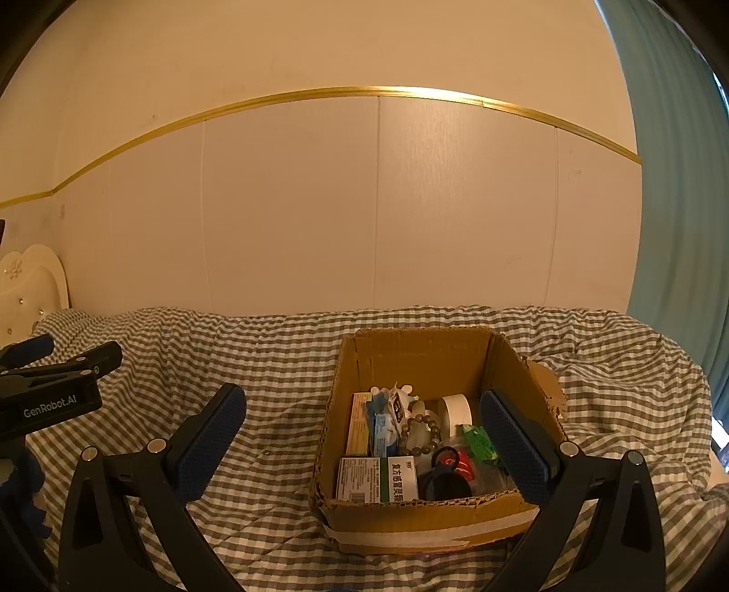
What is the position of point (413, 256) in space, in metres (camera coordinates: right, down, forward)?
(0.097, -0.095, 0.547)

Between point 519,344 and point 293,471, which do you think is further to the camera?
point 519,344

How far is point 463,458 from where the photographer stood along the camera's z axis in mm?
277

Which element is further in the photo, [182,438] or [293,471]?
[293,471]

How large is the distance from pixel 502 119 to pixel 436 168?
19.3 centimetres

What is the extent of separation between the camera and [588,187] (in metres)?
0.45

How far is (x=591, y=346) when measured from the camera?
0.40m

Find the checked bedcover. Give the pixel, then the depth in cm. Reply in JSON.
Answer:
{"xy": [255, 364], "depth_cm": 48.3}

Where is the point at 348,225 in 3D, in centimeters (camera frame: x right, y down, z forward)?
(-3.0, -15.3, 53.4)

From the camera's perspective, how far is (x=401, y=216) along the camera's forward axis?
1.711 ft

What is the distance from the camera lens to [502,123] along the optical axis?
0.43 meters

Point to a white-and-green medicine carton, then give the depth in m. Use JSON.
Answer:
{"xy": [377, 479], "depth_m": 0.236}

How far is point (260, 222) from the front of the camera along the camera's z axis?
0.54 meters

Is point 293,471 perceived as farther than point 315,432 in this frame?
No

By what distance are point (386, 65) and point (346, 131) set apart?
17.6 centimetres

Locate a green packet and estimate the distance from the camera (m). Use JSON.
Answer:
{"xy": [479, 443], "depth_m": 0.278}

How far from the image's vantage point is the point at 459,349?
1.336 ft

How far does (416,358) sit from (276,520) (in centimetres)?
30.4

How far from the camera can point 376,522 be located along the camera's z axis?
171 millimetres

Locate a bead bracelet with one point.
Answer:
(421, 432)

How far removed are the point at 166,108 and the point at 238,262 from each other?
0.47 m
